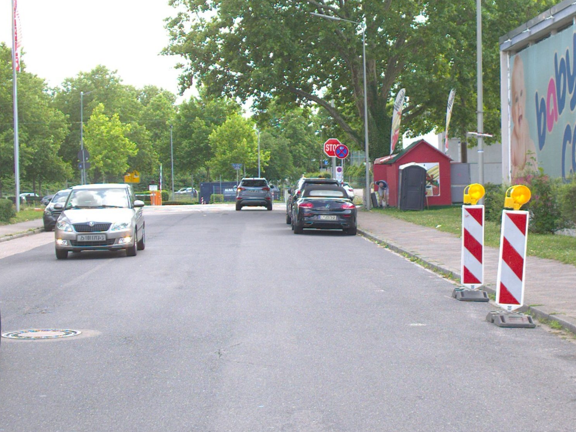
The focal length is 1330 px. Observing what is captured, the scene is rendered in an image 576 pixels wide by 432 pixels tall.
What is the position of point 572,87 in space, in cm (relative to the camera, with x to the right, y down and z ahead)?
(968, -435, 4522)

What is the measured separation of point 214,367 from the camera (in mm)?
10877

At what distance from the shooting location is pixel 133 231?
1069 inches

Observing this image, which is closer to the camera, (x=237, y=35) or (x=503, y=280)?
(x=503, y=280)

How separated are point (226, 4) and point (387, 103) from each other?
1103cm

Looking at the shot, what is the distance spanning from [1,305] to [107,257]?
1520 centimetres

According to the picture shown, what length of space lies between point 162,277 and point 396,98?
1847 inches

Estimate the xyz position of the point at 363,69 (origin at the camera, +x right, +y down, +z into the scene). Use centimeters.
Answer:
(364, -708, 6464)

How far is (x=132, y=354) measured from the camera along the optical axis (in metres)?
11.7

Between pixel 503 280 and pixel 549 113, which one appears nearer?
pixel 503 280

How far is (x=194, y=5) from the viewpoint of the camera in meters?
70.5

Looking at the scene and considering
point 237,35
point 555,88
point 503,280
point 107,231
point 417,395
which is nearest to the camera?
point 417,395

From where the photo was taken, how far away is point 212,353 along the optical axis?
11.9m

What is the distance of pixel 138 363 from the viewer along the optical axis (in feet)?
36.7

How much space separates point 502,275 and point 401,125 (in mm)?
52577

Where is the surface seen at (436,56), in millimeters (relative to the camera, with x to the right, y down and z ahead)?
(6647, -7062, 59457)

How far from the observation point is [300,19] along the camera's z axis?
61.5 m

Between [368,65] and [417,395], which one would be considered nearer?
[417,395]

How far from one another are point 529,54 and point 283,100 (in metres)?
21.2

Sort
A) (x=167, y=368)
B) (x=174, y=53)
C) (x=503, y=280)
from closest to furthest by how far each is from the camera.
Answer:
(x=167, y=368) → (x=503, y=280) → (x=174, y=53)

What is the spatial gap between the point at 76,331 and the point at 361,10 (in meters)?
48.3

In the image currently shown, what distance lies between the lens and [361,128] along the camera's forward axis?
67.9m

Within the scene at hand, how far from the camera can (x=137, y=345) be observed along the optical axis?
1239cm
